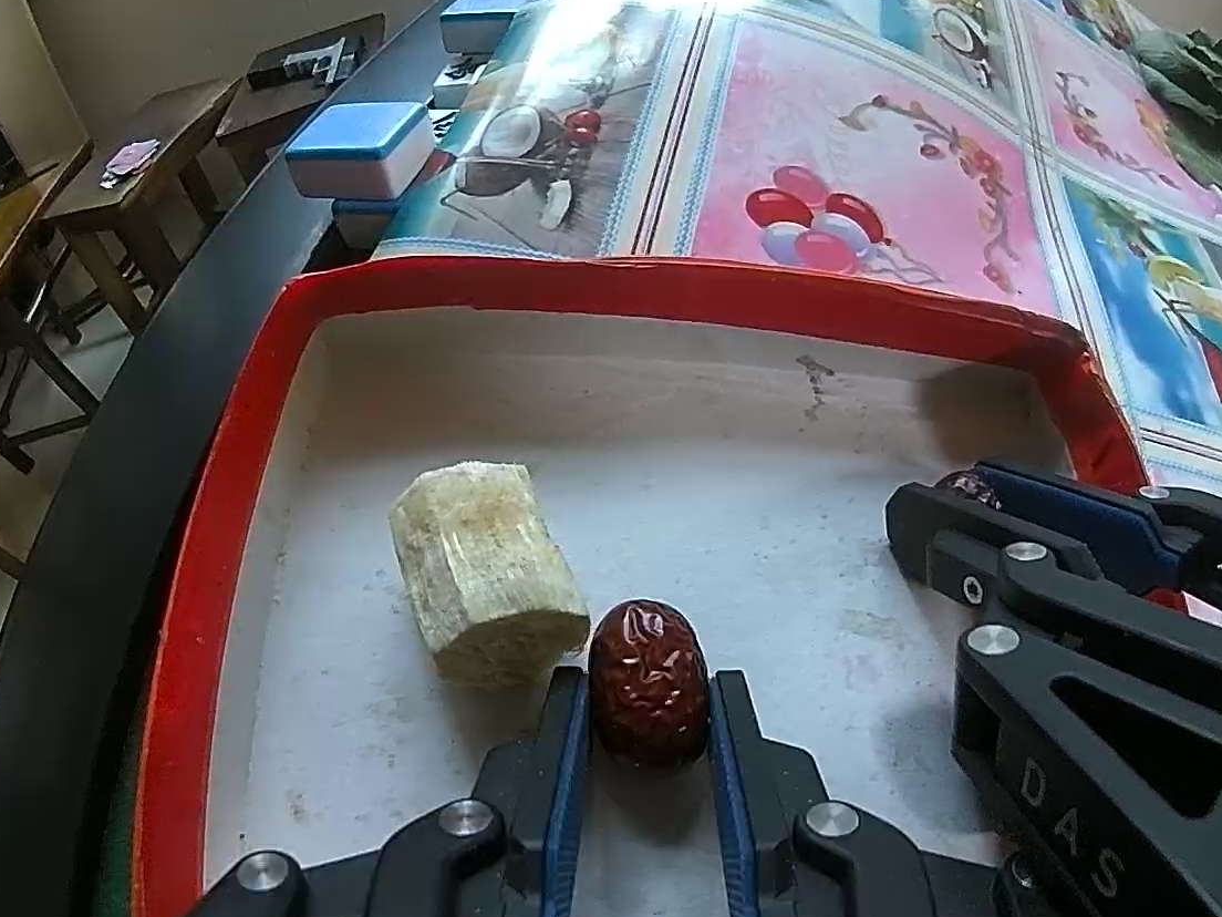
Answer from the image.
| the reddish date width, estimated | 21 mm |
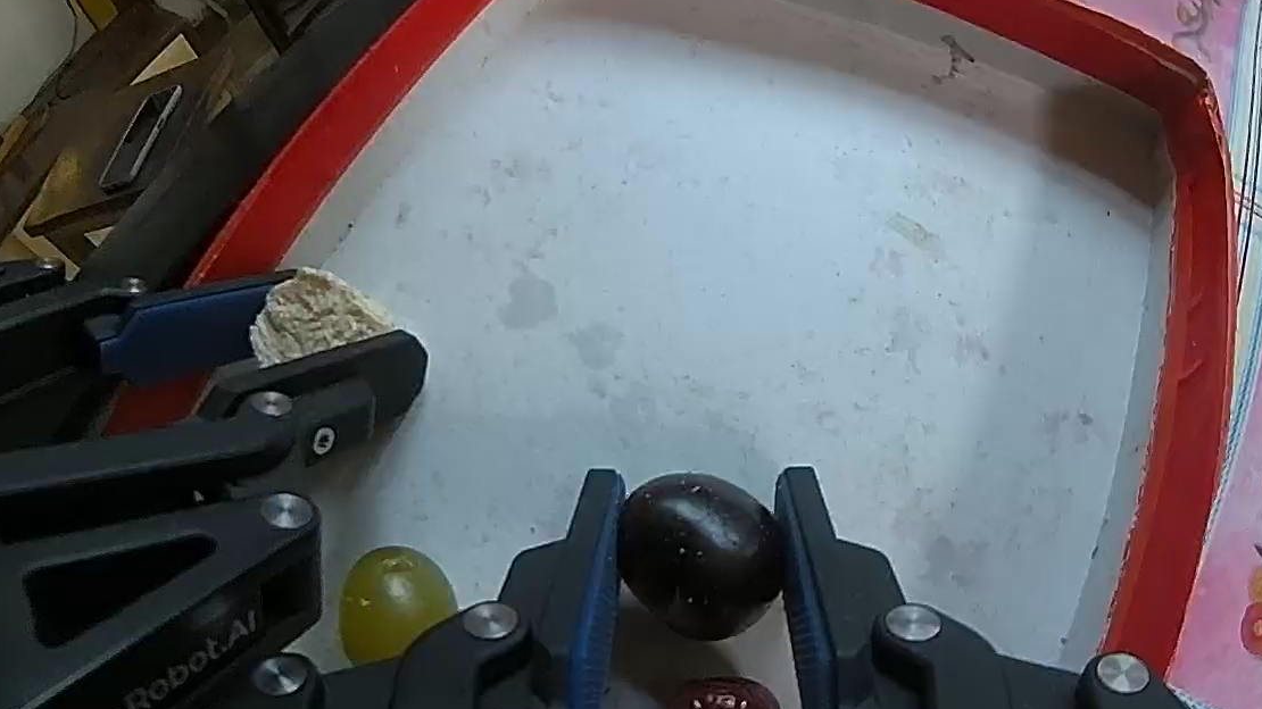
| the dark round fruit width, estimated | 29 mm |
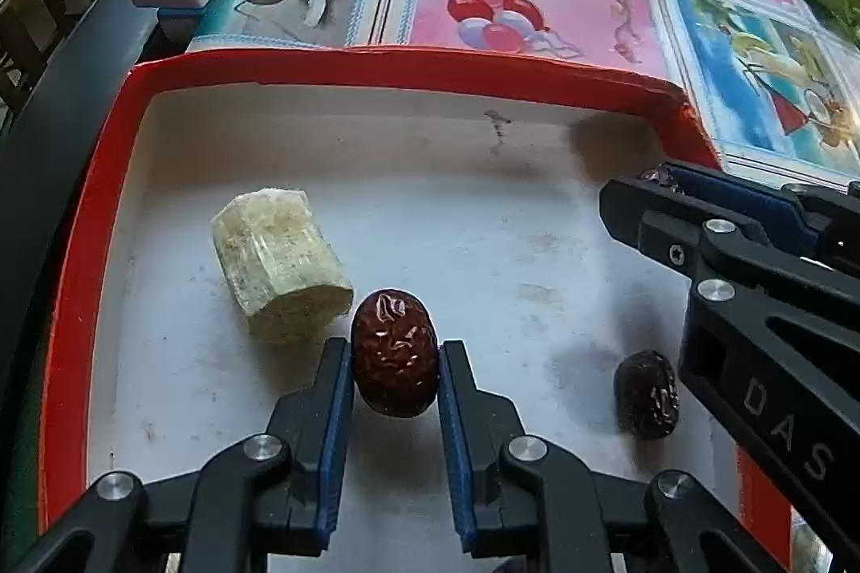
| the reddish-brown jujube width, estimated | 21 mm |
